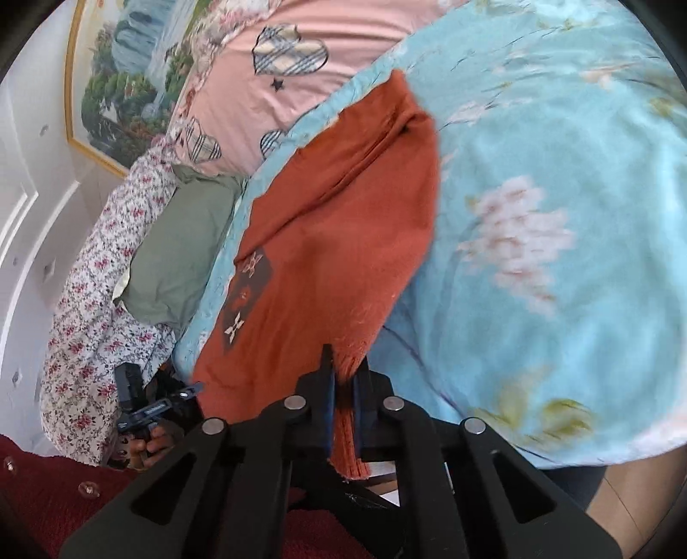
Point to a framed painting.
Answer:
[120,73]

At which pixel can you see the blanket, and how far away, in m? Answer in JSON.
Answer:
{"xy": [558, 215], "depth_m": 0.095}

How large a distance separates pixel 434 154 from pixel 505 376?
0.18 meters

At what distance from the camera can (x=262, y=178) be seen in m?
0.74

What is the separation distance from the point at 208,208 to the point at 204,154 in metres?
0.23

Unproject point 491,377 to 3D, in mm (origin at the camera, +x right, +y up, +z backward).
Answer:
(67, -41, -98)

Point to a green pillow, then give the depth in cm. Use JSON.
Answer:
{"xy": [180, 254], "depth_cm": 73.1}

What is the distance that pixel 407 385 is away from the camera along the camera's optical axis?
132 mm

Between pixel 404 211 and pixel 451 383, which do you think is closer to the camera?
pixel 451 383

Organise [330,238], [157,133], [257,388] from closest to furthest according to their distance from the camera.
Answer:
[330,238] < [257,388] < [157,133]

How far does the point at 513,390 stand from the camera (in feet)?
0.29

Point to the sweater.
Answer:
(326, 241)

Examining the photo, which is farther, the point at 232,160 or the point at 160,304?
the point at 232,160

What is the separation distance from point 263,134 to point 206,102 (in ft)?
0.78

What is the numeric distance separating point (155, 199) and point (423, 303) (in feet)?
3.35

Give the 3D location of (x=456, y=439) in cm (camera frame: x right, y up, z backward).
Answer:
(3.7, -4.9, -6.8)

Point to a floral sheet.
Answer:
[90,323]

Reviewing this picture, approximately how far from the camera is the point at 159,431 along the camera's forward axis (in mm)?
323

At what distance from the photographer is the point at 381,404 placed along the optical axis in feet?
0.27

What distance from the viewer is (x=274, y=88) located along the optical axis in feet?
1.84

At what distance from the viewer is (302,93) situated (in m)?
0.57

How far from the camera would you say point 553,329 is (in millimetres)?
82
